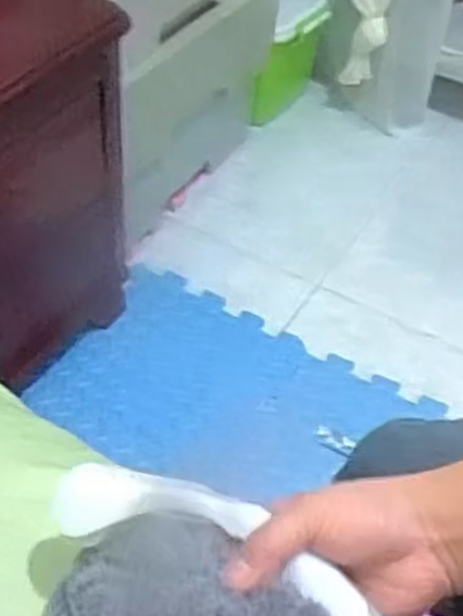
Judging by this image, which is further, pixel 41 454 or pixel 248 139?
pixel 248 139

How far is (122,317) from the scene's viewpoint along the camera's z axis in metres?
1.228

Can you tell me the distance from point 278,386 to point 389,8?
2.565ft

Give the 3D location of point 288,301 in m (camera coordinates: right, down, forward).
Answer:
(0.084, -0.009, 1.301)

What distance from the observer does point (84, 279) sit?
1167 mm

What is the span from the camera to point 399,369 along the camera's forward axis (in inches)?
48.58

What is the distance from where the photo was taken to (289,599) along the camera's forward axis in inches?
14.74

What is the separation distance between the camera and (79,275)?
1155mm

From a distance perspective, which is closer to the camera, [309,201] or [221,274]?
[221,274]

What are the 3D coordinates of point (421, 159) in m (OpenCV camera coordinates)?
(0.340, -0.267, 1.598)

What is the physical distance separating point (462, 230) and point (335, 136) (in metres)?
0.306

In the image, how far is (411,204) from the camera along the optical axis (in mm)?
1501

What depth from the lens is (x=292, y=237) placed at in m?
1.399

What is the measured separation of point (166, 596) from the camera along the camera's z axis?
14.88 inches

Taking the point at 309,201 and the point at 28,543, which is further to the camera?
the point at 309,201

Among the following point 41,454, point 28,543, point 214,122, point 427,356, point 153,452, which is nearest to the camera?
point 28,543

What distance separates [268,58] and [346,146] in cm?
24.0

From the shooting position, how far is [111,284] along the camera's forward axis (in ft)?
3.970

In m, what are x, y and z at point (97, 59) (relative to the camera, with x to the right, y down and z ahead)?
(-0.144, -0.265, 0.925)

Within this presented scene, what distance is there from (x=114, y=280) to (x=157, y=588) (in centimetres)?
85.7

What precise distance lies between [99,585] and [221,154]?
118.5cm

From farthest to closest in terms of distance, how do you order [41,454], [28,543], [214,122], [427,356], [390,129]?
1. [390,129]
2. [214,122]
3. [427,356]
4. [41,454]
5. [28,543]

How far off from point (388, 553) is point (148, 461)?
0.701 metres
